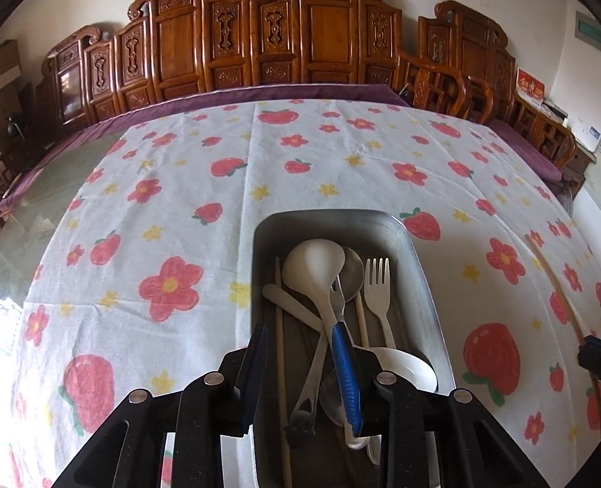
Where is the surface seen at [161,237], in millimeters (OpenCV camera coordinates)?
(-158, -10, 261)

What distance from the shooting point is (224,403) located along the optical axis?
0.221 feet

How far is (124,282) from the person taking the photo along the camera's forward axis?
22.2cm

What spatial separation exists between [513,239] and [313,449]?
358 mm

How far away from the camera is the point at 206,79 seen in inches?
38.06

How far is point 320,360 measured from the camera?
6.66 inches

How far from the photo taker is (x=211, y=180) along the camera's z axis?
1.068 feet

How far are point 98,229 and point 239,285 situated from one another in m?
0.24

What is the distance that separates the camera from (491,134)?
544 mm

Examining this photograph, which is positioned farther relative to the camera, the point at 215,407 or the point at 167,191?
the point at 167,191

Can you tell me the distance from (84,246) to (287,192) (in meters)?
0.28

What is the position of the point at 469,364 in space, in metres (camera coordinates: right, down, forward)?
(0.151, 0.103, 0.173)

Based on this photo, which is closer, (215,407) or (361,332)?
(215,407)

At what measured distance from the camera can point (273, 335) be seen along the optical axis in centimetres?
19.0

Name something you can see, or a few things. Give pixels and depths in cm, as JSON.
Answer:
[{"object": "white ladle", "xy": [315, 266], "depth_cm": 19.1}, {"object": "white fork", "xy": [379, 283], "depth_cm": 21.2}, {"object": "grey metal utensil box", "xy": [419, 274], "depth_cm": 17.3}]

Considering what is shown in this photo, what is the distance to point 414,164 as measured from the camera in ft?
1.20

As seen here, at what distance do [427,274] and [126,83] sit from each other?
4.837 feet

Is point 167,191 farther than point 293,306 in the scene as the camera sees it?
Yes
